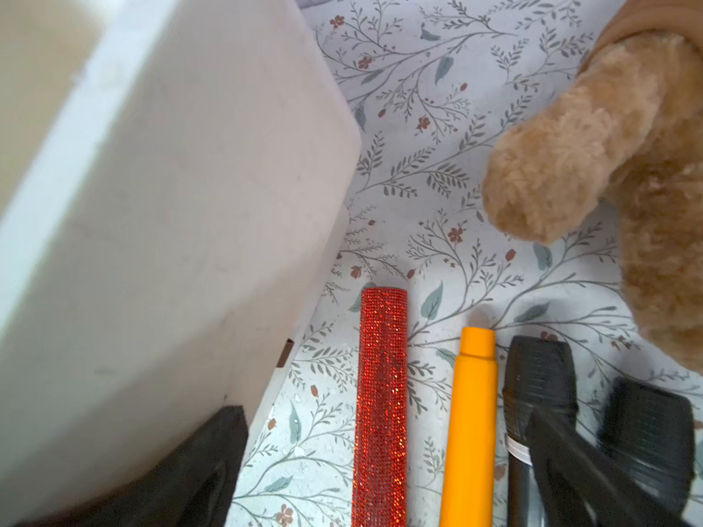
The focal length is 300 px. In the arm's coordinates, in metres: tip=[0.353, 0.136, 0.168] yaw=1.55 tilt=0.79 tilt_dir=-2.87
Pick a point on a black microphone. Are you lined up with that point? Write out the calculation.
Black microphone: at (540, 383)
Where the gripper would land if lowered straight down: (441, 382)
Offset right in the image ≈ 0.067 m
Offset up in the image ≈ 0.005 m
Image right, in the arm's axes = (cos(yaw), sin(yaw)) = (cos(1.55), sin(1.55)) = (0.021, 1.000)
Image up, in the arm's axes = (-sin(yaw), cos(yaw)) = (-1.000, 0.021)
Move = offset right * image right + offset up * image up = 0.067 * (0.021, 1.000) + 0.005 * (-1.000, 0.021) = (-0.004, 0.067) m
New position = tip + move = (0.353, 0.136) + (-0.004, 0.067) = (0.349, 0.203) m
Distance to move = sqrt((-0.004)^2 + 0.067^2) = 0.067 m
Lined up (within 0.02 m)? 0.067 >= 0.02, so no
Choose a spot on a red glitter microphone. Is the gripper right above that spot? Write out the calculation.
Red glitter microphone: at (379, 481)
Where the gripper would land if lowered straight down: (441, 382)
Offset right in the image ≈ -0.042 m
Offset up in the image ≈ -0.060 m
Image right, in the arm's axes = (cos(yaw), sin(yaw)) = (cos(1.55), sin(1.55)) = (0.021, 1.000)
Image up, in the arm's axes = (-sin(yaw), cos(yaw)) = (-1.000, 0.021)
Move = offset right * image right + offset up * image up = -0.042 * (0.021, 1.000) + (-0.060) * (-1.000, 0.021) = (0.059, -0.043) m
New position = tip + move = (0.353, 0.136) + (0.059, -0.043) = (0.412, 0.093) m
Distance to move = sqrt(0.059^2 + (-0.043)^2) = 0.073 m
Lined up (within 0.02 m)? 0.073 >= 0.02, so no
